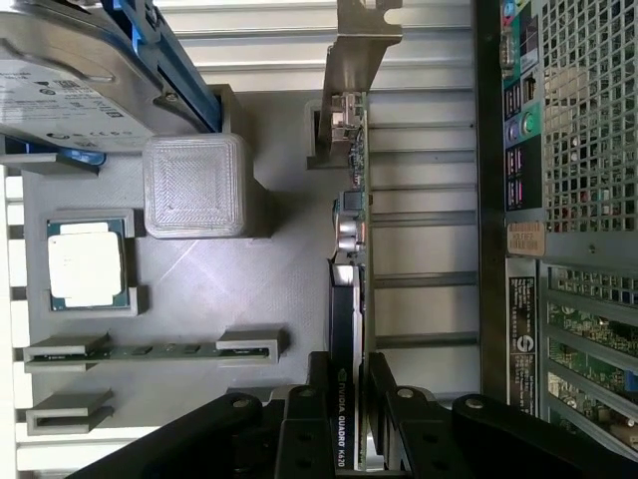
Out of the surface at x=106, y=45 and the surface at x=304, y=69, the one further from the camera is the surface at x=304, y=69.
In camera coordinates, the surface at x=71, y=262 has a depth of 9 inches.
The direct distance between the surface at x=95, y=259 and the surface at x=106, y=45 works out to 6 inches.
